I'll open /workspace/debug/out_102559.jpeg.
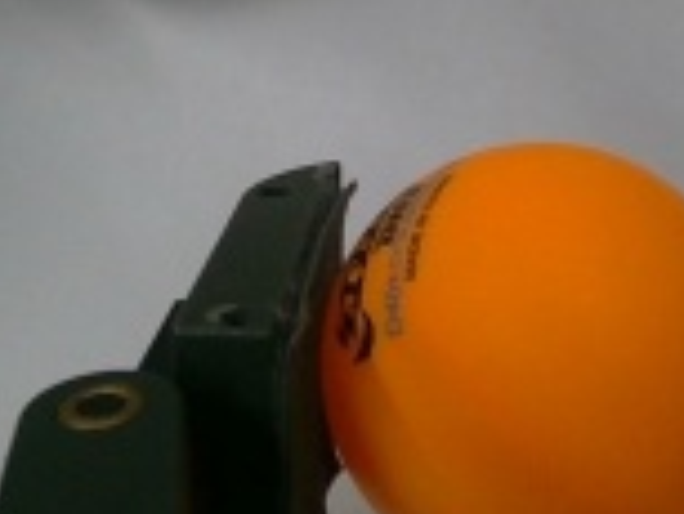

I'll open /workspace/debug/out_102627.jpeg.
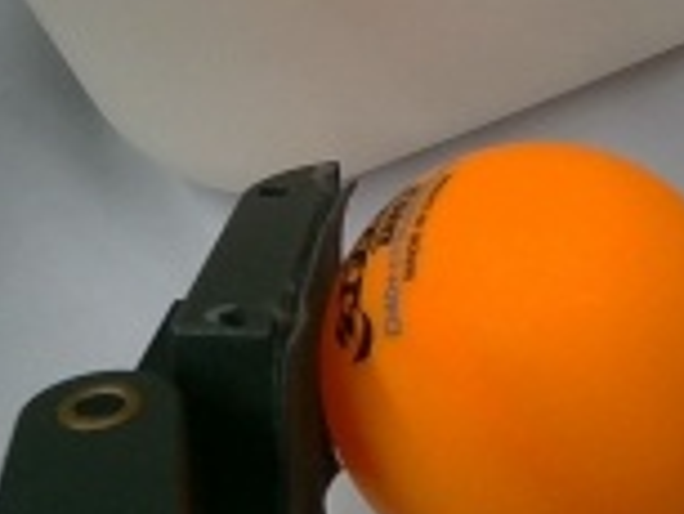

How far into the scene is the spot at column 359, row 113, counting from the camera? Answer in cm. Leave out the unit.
14.8

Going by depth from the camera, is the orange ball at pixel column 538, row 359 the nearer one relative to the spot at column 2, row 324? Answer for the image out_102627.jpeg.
Yes.

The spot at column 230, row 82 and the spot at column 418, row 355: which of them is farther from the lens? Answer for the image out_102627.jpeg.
spot at column 230, row 82

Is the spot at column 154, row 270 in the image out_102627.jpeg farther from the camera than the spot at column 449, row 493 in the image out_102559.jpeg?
Yes.

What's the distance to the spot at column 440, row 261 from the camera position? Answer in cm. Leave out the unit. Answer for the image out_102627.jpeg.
6.8

